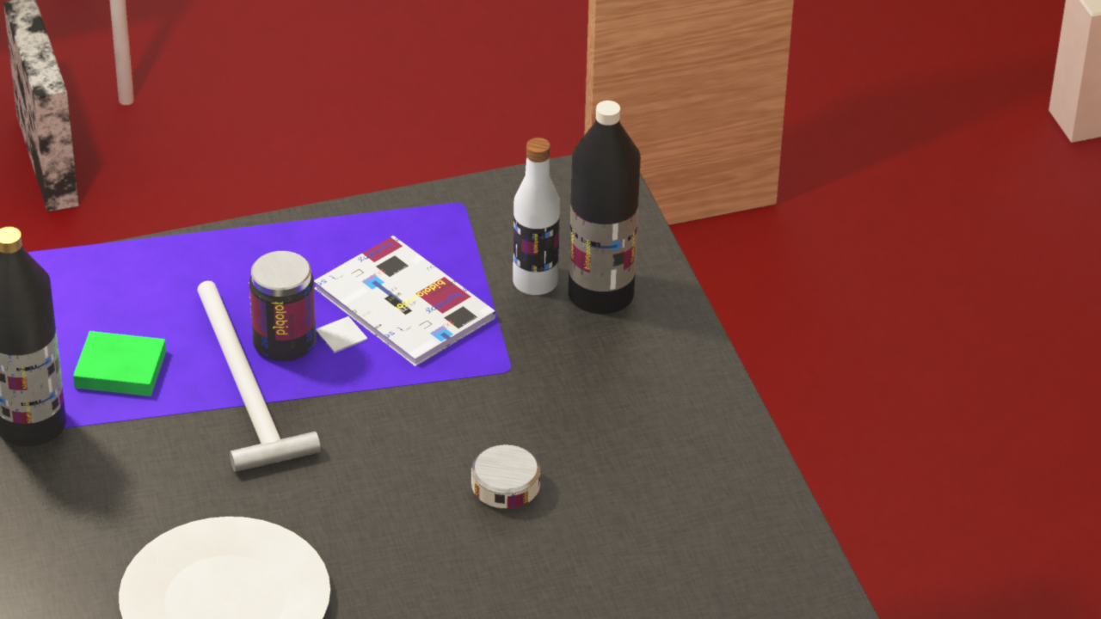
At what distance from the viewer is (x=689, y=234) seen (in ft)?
18.800

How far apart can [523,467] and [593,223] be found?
0.359m

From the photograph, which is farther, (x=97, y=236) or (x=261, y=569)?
(x=97, y=236)

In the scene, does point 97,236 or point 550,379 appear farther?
point 97,236

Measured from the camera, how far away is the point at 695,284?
4284mm

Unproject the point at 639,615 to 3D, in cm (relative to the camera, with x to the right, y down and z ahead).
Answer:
(10.6, 36.5, 383.4)

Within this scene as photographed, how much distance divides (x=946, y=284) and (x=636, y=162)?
1658 millimetres

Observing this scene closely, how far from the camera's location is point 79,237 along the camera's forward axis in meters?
5.693

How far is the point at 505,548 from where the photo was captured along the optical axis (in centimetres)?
391.2

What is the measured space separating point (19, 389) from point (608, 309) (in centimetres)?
78.6

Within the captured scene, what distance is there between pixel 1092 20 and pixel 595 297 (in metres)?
1.857

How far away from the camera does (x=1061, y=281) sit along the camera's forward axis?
565.3cm

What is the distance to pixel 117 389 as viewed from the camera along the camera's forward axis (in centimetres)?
410.1

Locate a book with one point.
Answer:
(404, 300)

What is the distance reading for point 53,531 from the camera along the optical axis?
154.33 inches

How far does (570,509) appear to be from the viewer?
3965 millimetres

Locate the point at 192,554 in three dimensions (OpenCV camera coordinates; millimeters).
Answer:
(-434, 296, 3886)

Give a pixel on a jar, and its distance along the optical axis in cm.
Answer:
(282, 306), 408.4 cm

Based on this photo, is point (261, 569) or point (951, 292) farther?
point (951, 292)
